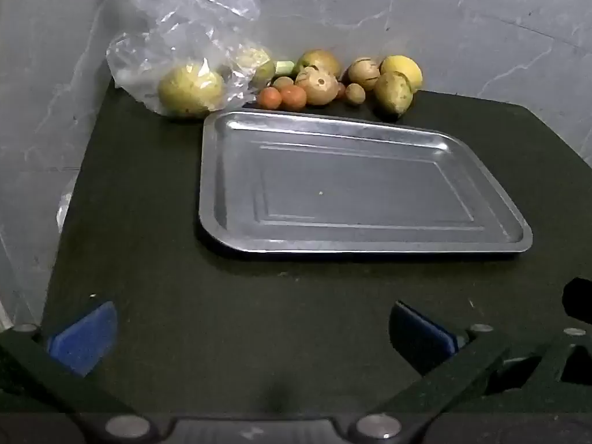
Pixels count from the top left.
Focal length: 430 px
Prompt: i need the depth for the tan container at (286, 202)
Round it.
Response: This image doesn't seem to have a tan container in it.

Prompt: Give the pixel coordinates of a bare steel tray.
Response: (360, 244)

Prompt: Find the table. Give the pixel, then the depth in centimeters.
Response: (146, 261), 30 centimetres

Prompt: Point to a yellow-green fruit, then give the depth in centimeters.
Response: (191, 91), 43 centimetres

